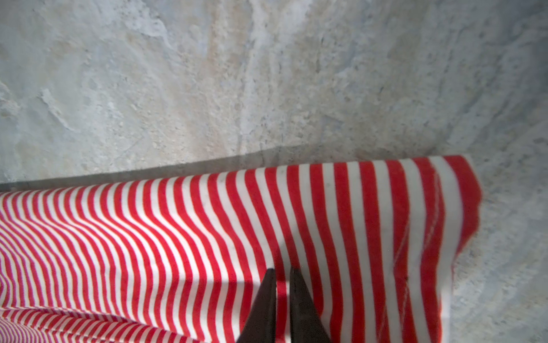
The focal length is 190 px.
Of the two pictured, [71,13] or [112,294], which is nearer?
[71,13]

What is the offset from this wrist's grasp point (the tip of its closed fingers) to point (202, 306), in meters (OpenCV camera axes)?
(-0.040, 0.017, 0.007)

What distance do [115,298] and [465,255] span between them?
0.621ft

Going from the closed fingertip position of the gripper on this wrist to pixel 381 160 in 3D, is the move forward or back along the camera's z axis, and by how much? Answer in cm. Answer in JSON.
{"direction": "back", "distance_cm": 2.2}

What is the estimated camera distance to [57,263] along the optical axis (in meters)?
0.13

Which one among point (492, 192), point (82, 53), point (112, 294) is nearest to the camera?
point (492, 192)

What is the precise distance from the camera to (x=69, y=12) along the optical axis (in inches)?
3.61

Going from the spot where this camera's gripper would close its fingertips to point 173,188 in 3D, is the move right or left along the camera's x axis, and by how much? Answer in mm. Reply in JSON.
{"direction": "left", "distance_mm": 49}

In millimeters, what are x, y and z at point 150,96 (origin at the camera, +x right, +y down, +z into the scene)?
(-61, -33, 93)

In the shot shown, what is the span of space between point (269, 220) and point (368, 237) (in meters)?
0.04

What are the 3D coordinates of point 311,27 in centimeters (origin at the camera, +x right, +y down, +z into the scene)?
(1.3, -5.0, 7.3)

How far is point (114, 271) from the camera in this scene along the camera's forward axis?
0.12 metres

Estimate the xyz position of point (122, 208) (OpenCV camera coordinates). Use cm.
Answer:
(-7.8, 1.8, 9.7)

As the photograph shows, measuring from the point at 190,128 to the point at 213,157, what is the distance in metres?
0.02

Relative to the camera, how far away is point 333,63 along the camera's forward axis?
75 millimetres

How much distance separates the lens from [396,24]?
0.07 m

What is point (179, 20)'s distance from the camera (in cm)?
8.2

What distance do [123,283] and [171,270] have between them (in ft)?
0.12

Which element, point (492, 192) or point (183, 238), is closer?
point (492, 192)

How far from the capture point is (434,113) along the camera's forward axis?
2.84 inches

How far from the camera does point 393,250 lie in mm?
76

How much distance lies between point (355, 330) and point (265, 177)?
76 mm

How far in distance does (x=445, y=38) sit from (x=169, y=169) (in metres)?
0.13

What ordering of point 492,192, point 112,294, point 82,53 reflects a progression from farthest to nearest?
point 112,294 → point 82,53 → point 492,192

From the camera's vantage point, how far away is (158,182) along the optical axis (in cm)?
9.5

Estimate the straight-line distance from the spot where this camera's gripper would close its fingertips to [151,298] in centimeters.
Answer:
7.8

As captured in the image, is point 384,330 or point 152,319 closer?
point 384,330
